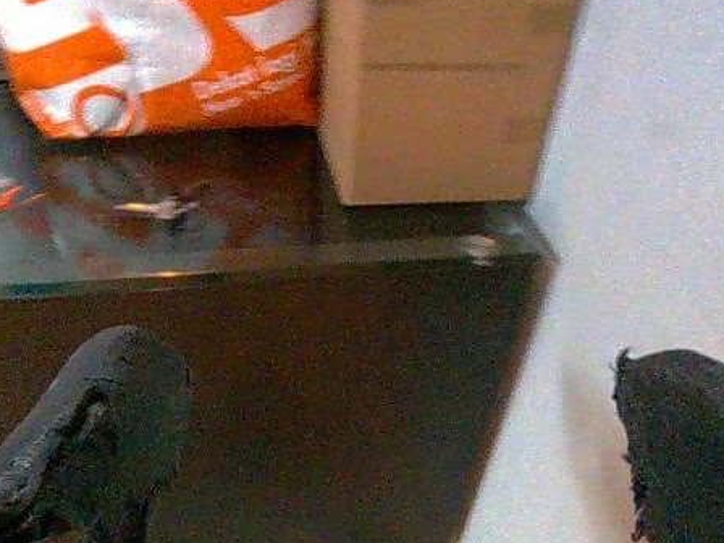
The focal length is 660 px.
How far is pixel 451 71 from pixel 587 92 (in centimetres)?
10.1

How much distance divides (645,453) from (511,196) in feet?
1.67

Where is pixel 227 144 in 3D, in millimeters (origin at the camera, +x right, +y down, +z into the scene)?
(-131, -122, 638)

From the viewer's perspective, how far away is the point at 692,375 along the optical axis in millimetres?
86

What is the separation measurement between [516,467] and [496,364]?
0.421 ft

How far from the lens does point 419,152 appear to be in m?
0.54

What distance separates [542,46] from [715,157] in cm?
18.2

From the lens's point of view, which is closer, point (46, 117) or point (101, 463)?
point (101, 463)

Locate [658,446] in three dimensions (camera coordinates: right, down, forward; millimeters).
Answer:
(41, 24, 88)

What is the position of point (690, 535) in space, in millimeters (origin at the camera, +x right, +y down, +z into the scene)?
(42, 34, 81)

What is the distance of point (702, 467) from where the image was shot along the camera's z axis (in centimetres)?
7.9

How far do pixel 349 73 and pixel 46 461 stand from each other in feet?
1.55

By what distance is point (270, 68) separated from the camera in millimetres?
608

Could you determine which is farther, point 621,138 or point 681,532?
point 621,138

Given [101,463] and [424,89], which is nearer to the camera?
[101,463]

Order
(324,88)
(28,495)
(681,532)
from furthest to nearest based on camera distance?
(324,88), (681,532), (28,495)

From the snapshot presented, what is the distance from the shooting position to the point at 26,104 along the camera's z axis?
0.62m

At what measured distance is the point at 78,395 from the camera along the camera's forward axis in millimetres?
74

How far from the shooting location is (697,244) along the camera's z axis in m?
0.38

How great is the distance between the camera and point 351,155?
0.53 metres

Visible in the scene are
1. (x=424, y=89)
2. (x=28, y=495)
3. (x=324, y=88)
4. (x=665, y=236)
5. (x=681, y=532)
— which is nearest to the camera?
(x=28, y=495)

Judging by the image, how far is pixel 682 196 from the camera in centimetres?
38.9

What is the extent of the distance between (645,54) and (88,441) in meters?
0.44
